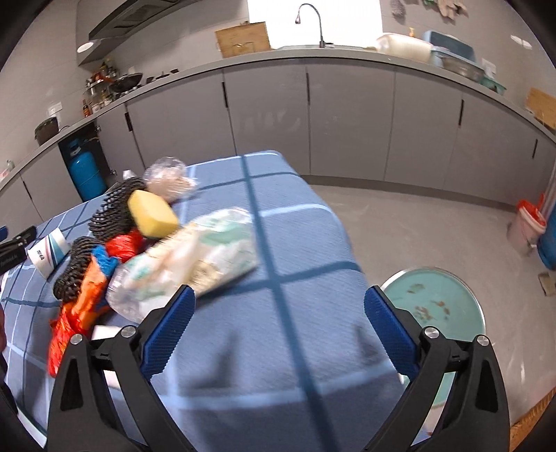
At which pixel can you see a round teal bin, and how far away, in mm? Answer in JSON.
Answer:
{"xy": [434, 306], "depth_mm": 315}

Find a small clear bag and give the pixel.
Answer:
(168,177)

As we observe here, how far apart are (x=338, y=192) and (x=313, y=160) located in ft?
0.772

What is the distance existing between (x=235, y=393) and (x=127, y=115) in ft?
5.624

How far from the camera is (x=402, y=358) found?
0.064 metres

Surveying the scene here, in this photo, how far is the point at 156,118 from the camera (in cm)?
110.7

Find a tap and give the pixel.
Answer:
(321, 41)

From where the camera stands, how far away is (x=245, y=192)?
323 millimetres

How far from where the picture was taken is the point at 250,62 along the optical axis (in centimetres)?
82.1

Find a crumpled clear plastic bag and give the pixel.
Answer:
[195, 257]

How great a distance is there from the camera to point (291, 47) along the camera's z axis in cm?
113.2

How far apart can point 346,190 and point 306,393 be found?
1198 millimetres

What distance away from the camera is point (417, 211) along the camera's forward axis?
1.011 meters

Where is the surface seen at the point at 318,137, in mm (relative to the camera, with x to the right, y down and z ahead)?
(209, -473, 1038)

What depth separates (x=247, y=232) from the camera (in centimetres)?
20.0

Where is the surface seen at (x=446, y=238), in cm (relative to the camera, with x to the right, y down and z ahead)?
(85.7, 5.1, 84.6)

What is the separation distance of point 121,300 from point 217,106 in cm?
115.2

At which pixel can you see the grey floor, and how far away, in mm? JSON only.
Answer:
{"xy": [417, 222], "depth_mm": 952}

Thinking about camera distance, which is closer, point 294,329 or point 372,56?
point 294,329

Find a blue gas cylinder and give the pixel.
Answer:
(85, 173)

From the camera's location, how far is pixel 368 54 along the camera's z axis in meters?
0.667

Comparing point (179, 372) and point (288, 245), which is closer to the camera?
point (179, 372)

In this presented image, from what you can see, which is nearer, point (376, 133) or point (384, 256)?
point (384, 256)
